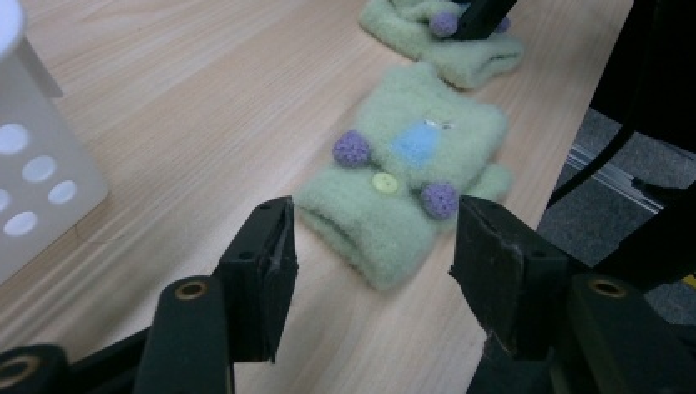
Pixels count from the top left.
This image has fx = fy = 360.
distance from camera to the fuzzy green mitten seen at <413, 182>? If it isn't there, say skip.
0.156m

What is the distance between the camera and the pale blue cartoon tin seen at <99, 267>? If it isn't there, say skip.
skip

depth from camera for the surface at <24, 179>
0.109m

